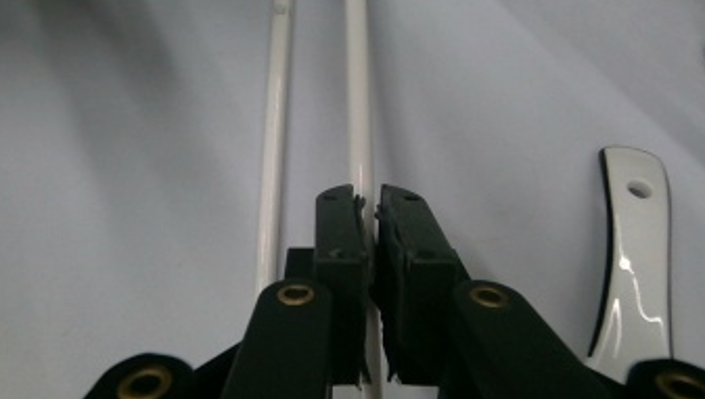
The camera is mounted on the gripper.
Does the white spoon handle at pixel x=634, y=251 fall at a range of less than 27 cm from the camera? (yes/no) yes
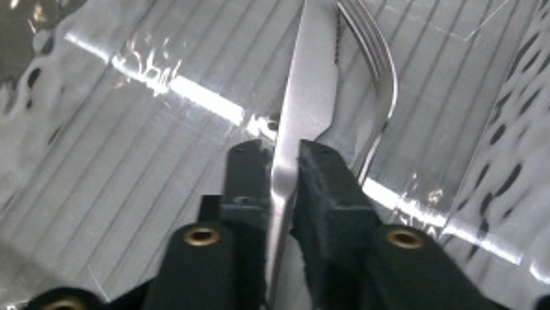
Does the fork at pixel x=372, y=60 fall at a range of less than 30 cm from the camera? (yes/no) yes
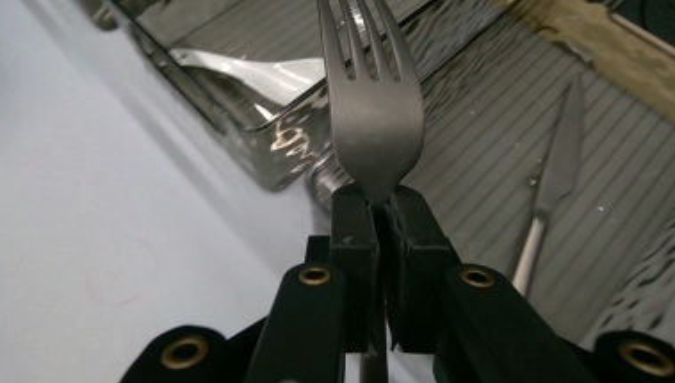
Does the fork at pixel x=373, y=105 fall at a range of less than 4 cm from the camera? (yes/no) no
